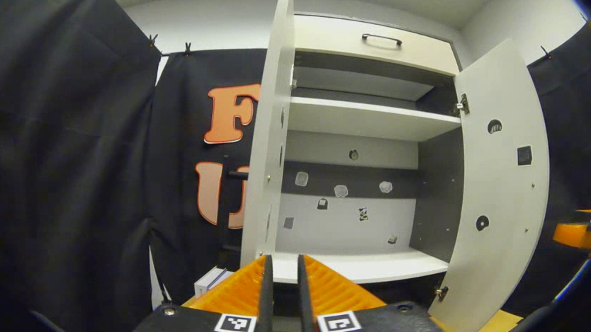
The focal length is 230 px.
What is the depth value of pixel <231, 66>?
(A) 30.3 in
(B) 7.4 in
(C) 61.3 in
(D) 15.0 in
A
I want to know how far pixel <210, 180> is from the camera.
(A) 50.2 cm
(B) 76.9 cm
B
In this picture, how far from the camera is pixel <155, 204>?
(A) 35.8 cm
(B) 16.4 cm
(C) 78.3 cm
C
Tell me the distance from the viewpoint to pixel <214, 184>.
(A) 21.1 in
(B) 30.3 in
B
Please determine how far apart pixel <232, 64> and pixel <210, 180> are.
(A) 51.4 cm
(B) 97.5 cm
A
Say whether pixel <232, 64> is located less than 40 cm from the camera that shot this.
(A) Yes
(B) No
B
